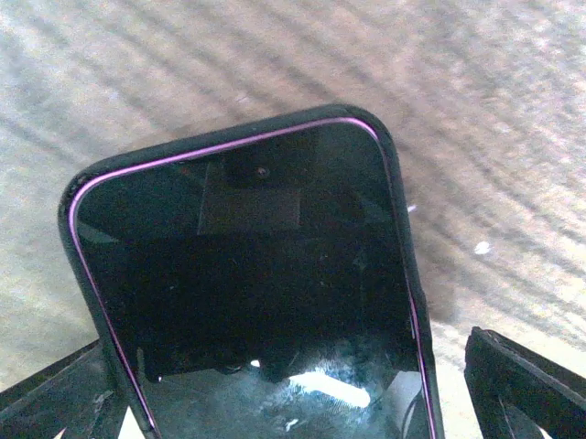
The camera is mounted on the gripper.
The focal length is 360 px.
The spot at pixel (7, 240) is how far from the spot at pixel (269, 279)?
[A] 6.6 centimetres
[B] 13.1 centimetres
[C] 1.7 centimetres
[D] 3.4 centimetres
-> A
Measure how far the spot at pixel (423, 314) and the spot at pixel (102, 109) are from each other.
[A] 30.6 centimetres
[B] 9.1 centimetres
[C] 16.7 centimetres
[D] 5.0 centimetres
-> B
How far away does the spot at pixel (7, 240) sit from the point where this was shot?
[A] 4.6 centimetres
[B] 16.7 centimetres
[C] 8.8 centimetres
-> C
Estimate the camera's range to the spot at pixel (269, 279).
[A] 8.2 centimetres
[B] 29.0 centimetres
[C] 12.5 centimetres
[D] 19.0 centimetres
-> A
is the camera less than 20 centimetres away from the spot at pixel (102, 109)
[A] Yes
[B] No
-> A
